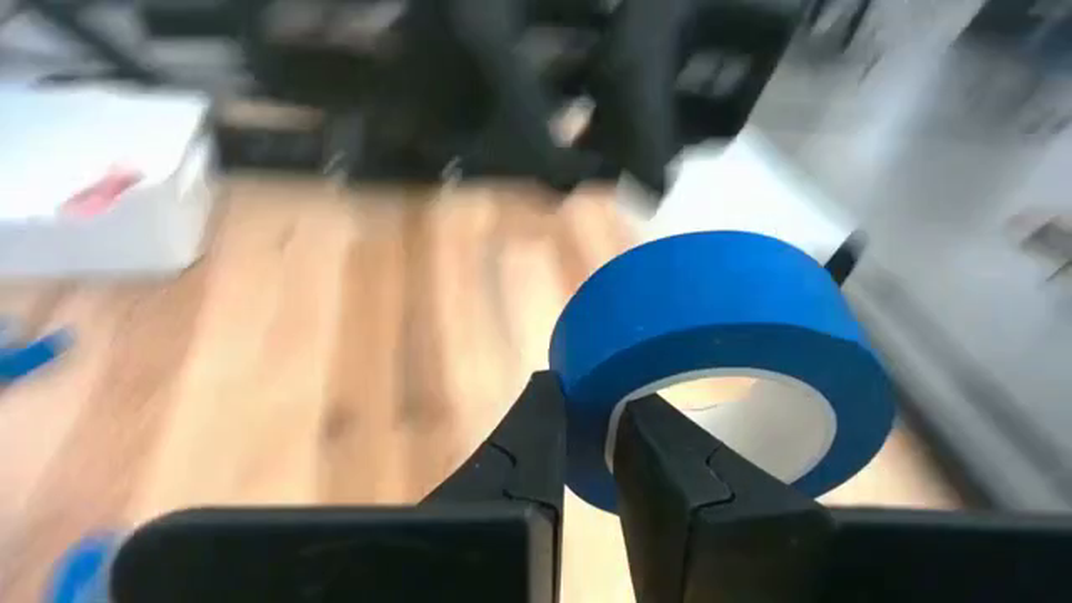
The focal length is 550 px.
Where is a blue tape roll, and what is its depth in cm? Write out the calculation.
Position in the image: (716, 300)
Endpoints: (559, 378), (875, 355)
Size in the image = sqrt((875 - 559)^2 + (378 - 355)^2) = 317 px
Real size ≈ 5.1 cm
Depth = focal length * real size / size in the image = 550 * 5.1 / 317 = 8.8 cm
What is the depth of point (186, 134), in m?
0.399
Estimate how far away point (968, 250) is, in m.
2.423
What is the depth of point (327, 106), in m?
0.190
